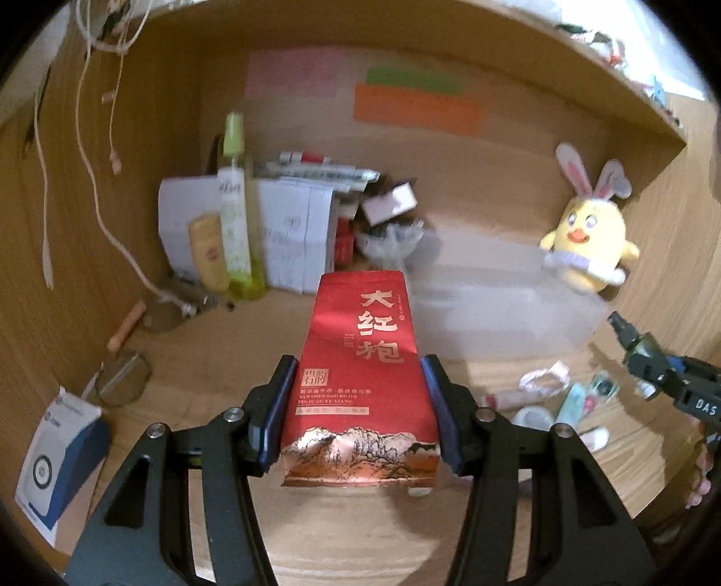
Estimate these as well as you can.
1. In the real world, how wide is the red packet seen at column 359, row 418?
About 4.9 cm.
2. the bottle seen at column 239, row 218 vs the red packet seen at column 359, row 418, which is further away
The bottle.
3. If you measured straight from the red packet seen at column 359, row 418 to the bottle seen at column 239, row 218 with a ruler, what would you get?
About 25.5 cm.
